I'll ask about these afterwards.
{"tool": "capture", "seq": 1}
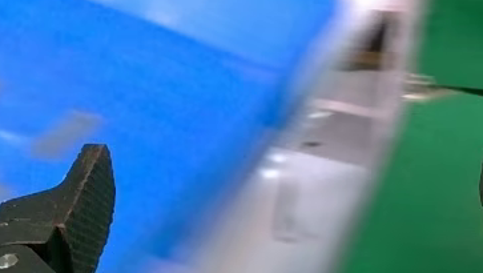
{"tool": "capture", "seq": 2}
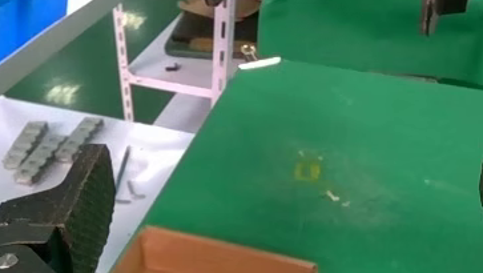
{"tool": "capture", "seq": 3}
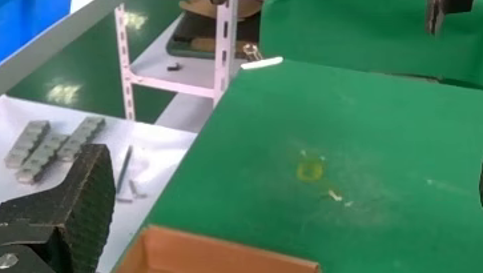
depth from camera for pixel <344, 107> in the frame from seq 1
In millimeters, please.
1709 millimetres
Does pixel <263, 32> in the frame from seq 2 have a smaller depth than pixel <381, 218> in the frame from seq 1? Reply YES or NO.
NO
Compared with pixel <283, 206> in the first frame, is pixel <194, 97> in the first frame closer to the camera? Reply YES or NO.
YES
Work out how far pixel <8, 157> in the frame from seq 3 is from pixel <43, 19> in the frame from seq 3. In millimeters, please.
541 millimetres
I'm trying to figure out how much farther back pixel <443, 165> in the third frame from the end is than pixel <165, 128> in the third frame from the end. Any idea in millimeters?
407 millimetres
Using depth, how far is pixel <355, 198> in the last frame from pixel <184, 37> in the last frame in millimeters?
1407 millimetres
